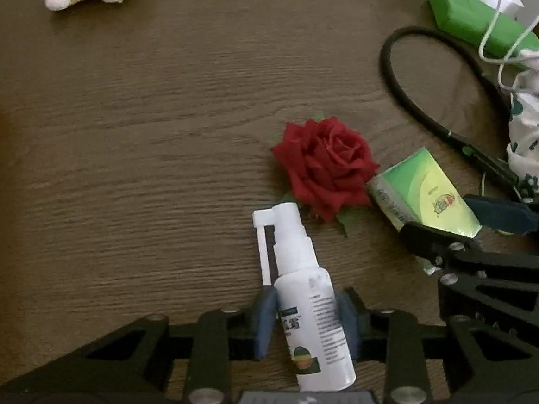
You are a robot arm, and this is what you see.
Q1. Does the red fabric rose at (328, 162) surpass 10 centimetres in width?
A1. No.

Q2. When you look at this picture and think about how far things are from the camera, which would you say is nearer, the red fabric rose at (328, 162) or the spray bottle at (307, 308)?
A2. The spray bottle.

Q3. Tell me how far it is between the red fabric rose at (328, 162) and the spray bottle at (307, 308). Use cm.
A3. 8.1 centimetres.

